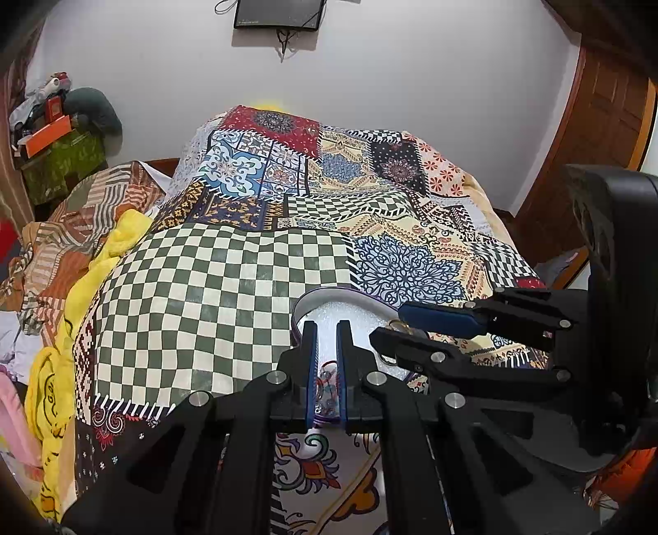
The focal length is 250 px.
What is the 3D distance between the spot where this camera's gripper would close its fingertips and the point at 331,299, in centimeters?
6.7

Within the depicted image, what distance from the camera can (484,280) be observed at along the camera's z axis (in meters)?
0.253

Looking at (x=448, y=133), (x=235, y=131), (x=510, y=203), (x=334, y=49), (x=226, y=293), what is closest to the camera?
(x=226, y=293)

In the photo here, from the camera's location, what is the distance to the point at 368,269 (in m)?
0.255

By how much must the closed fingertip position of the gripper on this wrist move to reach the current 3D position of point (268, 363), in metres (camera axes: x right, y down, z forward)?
(-0.046, 0.039, 0.046)

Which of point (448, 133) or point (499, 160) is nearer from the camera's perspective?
point (448, 133)

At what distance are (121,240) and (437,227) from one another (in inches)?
19.83

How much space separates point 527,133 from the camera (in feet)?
4.178

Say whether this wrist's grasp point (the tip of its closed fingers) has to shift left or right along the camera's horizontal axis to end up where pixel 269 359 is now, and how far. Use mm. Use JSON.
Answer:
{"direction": "left", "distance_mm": 46}

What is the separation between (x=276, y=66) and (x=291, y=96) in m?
0.188

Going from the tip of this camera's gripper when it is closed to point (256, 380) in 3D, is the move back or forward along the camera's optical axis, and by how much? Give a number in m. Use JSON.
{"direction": "back", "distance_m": 0.052}

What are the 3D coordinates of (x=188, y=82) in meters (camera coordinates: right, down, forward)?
(-0.717, -0.928, 0.885)

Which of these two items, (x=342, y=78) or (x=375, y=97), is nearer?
(x=342, y=78)

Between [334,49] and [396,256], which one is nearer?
[396,256]

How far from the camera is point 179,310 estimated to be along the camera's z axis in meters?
0.173

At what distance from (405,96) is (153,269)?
1.447m

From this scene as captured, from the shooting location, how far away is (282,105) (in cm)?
110.3

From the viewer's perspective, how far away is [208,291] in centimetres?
19.3

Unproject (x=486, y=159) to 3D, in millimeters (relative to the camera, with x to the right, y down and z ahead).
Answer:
(1131, -766, 1458)

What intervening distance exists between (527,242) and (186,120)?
2.463 metres

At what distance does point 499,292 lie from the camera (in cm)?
13.4

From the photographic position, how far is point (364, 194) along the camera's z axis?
1.435ft

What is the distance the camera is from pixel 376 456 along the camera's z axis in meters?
0.125

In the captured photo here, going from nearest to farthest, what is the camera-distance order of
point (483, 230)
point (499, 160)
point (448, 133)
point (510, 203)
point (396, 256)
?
point (396, 256)
point (483, 230)
point (448, 133)
point (499, 160)
point (510, 203)

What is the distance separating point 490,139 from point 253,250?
6.029 feet

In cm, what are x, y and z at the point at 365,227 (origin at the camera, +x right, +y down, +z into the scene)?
(4.2, -4.5, 29.4)

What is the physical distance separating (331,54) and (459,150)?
3.339 feet
